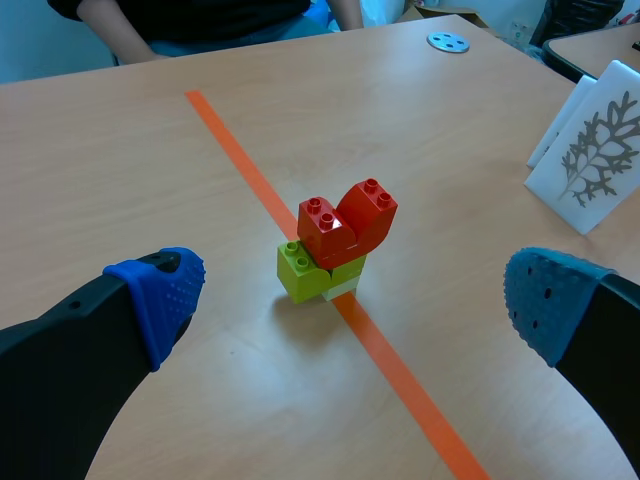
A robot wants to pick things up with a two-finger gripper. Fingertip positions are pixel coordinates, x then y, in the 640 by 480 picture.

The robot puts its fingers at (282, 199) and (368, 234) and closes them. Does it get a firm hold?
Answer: No

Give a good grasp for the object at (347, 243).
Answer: [[285, 221], [401, 241]]

